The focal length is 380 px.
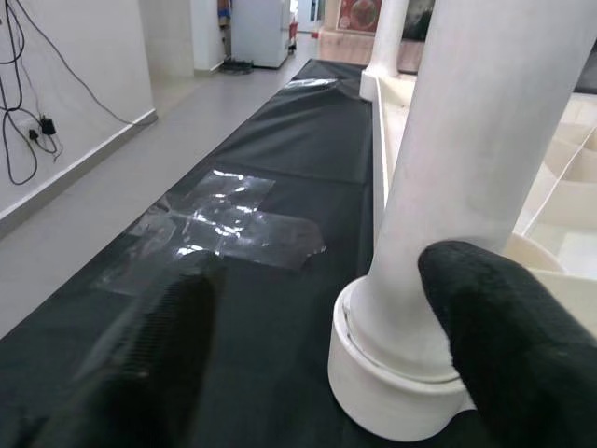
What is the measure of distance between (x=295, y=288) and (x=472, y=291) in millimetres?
135

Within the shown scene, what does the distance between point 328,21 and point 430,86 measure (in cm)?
125.4

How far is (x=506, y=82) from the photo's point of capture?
8.1cm

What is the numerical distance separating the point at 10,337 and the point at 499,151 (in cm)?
20.5

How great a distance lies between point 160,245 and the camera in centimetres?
22.8

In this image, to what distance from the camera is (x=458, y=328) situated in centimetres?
7.7

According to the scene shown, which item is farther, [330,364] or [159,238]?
[159,238]

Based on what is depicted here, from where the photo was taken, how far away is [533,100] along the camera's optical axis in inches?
3.24

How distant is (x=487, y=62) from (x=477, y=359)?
0.205ft

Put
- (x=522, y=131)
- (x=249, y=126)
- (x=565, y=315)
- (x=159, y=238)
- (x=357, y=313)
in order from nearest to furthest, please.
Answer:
1. (x=565, y=315)
2. (x=522, y=131)
3. (x=357, y=313)
4. (x=159, y=238)
5. (x=249, y=126)

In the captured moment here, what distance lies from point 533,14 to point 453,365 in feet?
0.24

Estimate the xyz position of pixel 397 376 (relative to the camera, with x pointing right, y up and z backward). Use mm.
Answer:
(33, -51, -126)

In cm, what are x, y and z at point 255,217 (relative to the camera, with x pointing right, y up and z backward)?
(-3.1, 0.5, -26.1)

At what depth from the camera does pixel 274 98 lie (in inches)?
19.55

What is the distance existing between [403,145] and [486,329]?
55 millimetres

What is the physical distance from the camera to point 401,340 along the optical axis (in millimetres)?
122

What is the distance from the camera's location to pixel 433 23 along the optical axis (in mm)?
92

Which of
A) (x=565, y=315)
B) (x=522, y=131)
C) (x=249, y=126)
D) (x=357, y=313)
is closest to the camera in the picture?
(x=565, y=315)

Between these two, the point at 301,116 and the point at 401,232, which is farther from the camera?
the point at 301,116

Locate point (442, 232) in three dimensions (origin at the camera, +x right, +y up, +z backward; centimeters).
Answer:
(3.7, -0.2, -9.9)

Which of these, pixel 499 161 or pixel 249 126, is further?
pixel 249 126

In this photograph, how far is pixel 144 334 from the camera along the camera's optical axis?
6.4 cm

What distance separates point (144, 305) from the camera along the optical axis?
0.231 feet
